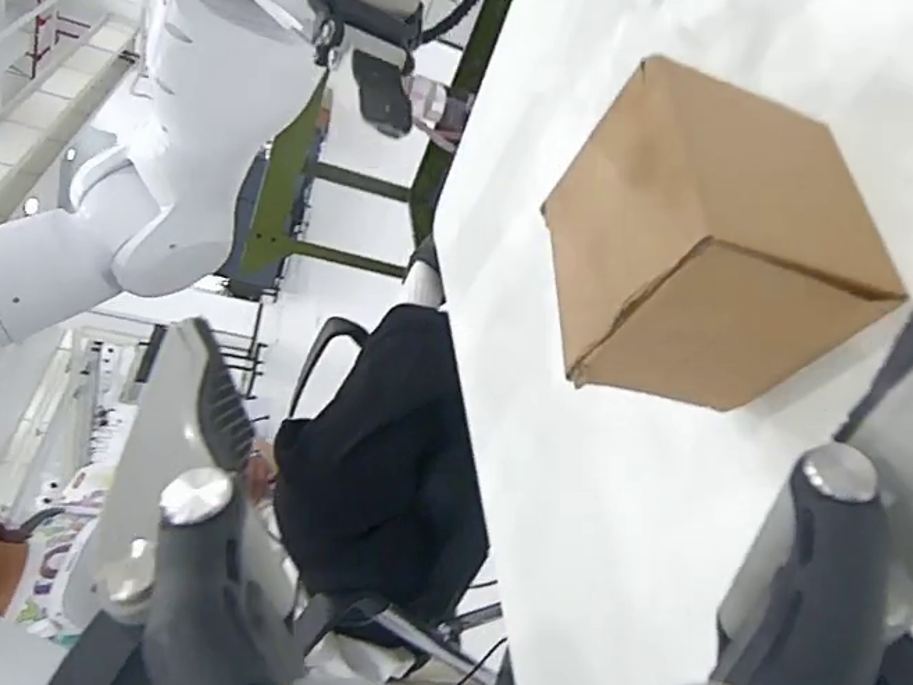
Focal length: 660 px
Q: How much distance separates the camera from the box? In cm, please. Answer in JSON.
A: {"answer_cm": 17.8}
Q: What does the box measure across? In cm, please. Answer in JSON.
A: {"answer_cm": 11.3}
